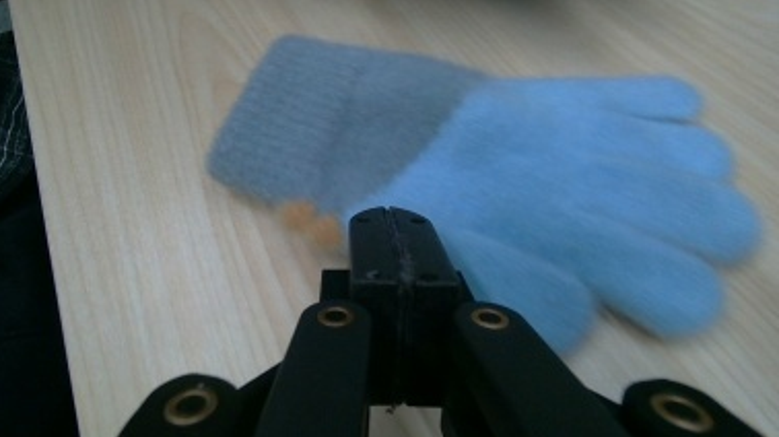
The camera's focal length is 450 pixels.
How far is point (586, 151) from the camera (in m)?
0.116
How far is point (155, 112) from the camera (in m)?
0.158
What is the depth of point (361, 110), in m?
0.127
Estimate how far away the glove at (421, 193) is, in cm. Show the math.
Actual size ≈ 14.0 cm
Opposite edges: (211, 171), (758, 230)
Size in pixels = √((758 - 211)² + (230 - 171)²) = 550 px
Depth = focal length · actual size / size in pixels = 450 · 14.0 / 550 = 11.5 cm
